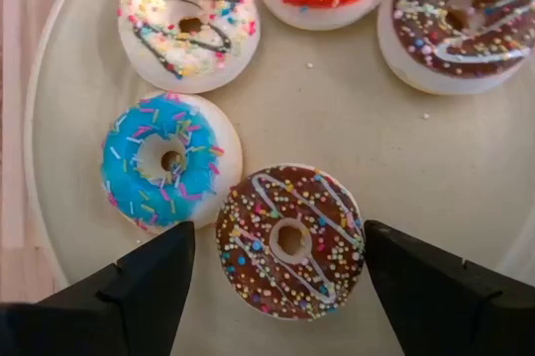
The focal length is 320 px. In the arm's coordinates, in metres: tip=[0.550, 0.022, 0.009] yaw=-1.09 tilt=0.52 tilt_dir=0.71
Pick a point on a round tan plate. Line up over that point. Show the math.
Round tan plate: at (485, 178)
Going straight down, the gripper lands at: (283, 233)
Error right in the picture: about 0.069 m
Error up in the picture: about 0.019 m
Picture right, in the arm's axes = (cos(yaw), sin(yaw)) = (cos(-1.09), sin(-1.09)) = (0.462, -0.887)
Picture up, in the arm's axes = (-sin(yaw), cos(yaw)) = (0.887, 0.462)
Move = error right * picture right + error up * picture up = 0.069 * (0.462, -0.887) + 0.019 * (0.887, 0.462) = (0.049, -0.052) m
New position = tip + move = (0.550, 0.022) + (0.049, -0.052) = (0.599, -0.030) m
Length of the move = sqrt(0.049^2 + (-0.052)^2) = 0.071 m
Lined up before moving (within 0.02 m)? 0.071 >= 0.02, so no
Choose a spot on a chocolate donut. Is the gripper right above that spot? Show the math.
Chocolate donut: at (289, 240)
Going straight down, the gripper lands at: (283, 233)
Error right in the picture: about 0.002 m
Error up in the picture: about -0.002 m
Picture right, in the arm's axes = (cos(yaw), sin(yaw)) = (cos(-1.09), sin(-1.09)) = (0.462, -0.887)
Picture up, in the arm's axes = (-sin(yaw), cos(yaw)) = (0.887, 0.462)
Move = error right * picture right + error up * picture up = 0.002 * (0.462, -0.887) + (-0.002) * (0.887, 0.462) = (-0.001, -0.003) m
New position = tip + move = (0.550, 0.022) + (-0.001, -0.003) = (0.549, 0.019) m
Length of the move = sqrt((-0.001)^2 + (-0.003)^2) = 0.003 m
Lined up (within 0.02 m)? 0.003 < 0.02, so yes
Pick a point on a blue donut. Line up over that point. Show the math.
Blue donut: at (169, 160)
Going straight down, the gripper lands at: (283, 233)
Error right in the picture: about -0.040 m
Error up in the picture: about 0.025 m
Picture right, in the arm's axes = (cos(yaw), sin(yaw)) = (cos(-1.09), sin(-1.09)) = (0.462, -0.887)
Picture up, in the arm's axes = (-sin(yaw), cos(yaw)) = (0.887, 0.462)
Move = error right * picture right + error up * picture up = -0.040 * (0.462, -0.887) + 0.025 * (0.887, 0.462) = (0.004, 0.047) m
New position = tip + move = (0.550, 0.022) + (0.004, 0.047) = (0.554, 0.069) m
Length of the move = sqrt(0.004^2 + 0.047^2) = 0.047 m
Lined up before moving (within 0.02 m)? 0.047 >= 0.02, so no
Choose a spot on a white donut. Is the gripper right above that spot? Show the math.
White donut: at (190, 39)
Going straight down, the gripper lands at: (283, 233)
Error right in the picture: about -0.031 m
Error up in the picture: about 0.066 m
Picture right, in the arm's axes = (cos(yaw), sin(yaw)) = (cos(-1.09), sin(-1.09)) = (0.462, -0.887)
Picture up, in the arm's axes = (-sin(yaw), cos(yaw)) = (0.887, 0.462)
Move = error right * picture right + error up * picture up = -0.031 * (0.462, -0.887) + 0.066 * (0.887, 0.462) = (0.044, 0.058) m
New position = tip + move = (0.550, 0.022) + (0.044, 0.058) = (0.594, 0.080) m
Length of the move = sqrt(0.044^2 + 0.058^2) = 0.073 m
Lined up (within 0.02 m)? 0.073 >= 0.02, so no
